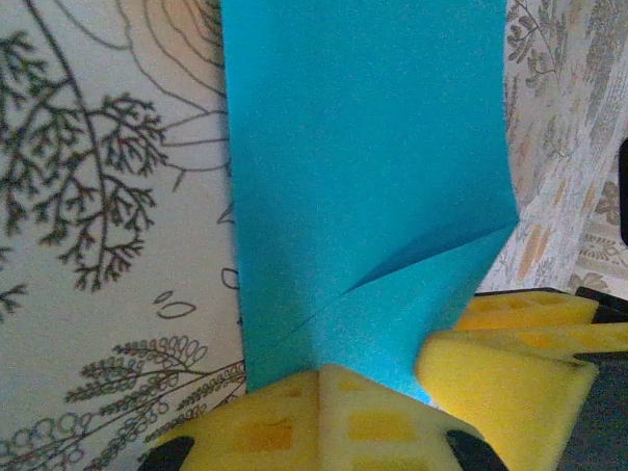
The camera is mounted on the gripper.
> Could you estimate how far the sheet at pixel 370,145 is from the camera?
84 mm
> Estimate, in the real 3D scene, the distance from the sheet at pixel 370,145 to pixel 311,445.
57 mm
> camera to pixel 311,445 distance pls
61 mm
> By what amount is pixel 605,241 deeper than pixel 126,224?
519 mm
